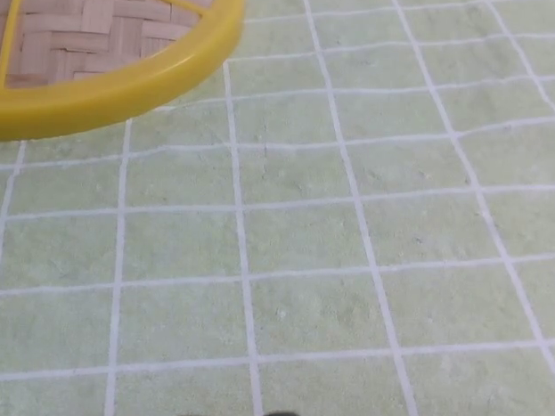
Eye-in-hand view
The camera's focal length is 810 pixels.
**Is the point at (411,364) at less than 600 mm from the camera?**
yes

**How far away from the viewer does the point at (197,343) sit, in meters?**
0.276 m

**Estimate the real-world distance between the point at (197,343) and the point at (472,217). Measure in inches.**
4.8 in

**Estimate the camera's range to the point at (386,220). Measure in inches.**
12.8 in

